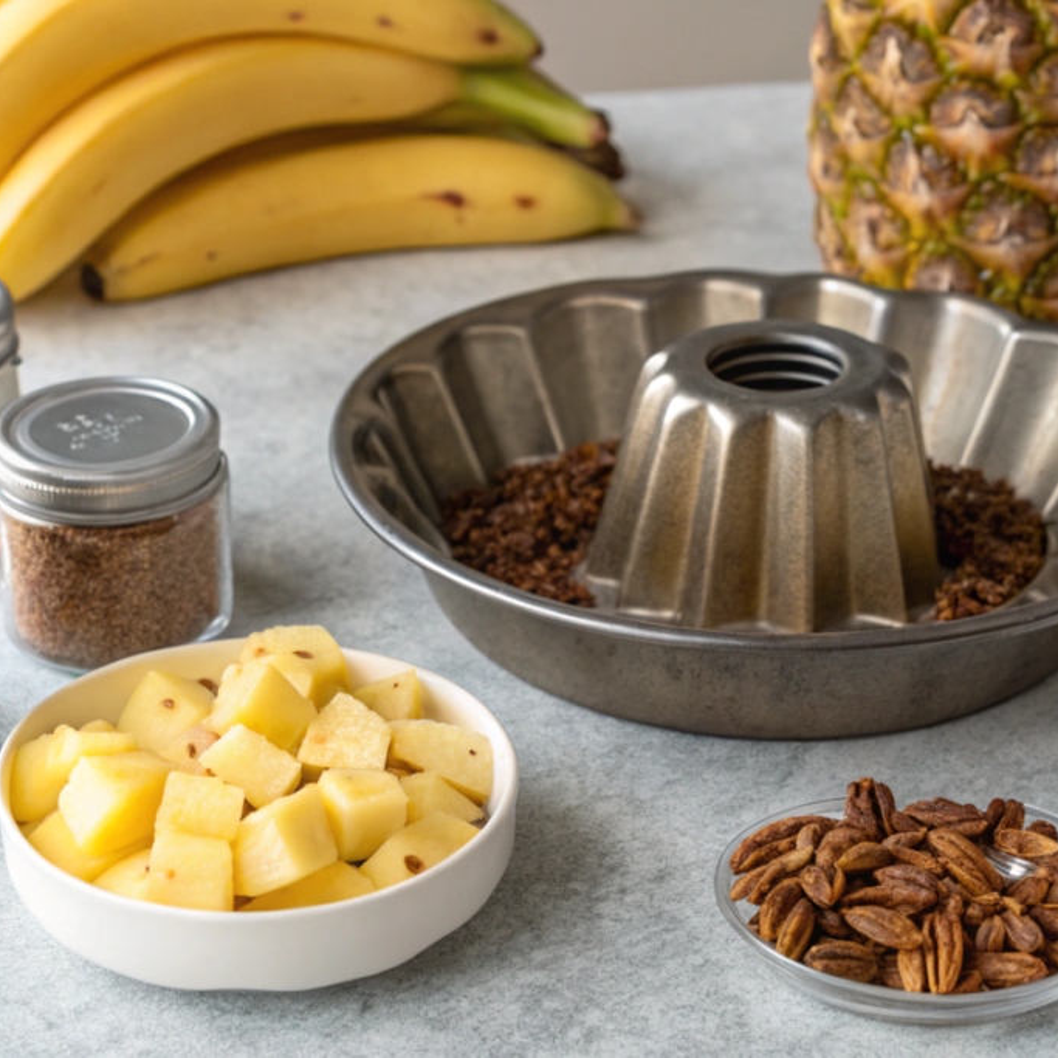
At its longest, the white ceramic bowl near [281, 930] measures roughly 0.115 meters.
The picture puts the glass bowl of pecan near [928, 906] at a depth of 0.565 meters.
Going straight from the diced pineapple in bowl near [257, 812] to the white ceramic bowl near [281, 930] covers 0.030 meters.
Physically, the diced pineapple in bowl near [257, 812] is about 0.122 meters in length.
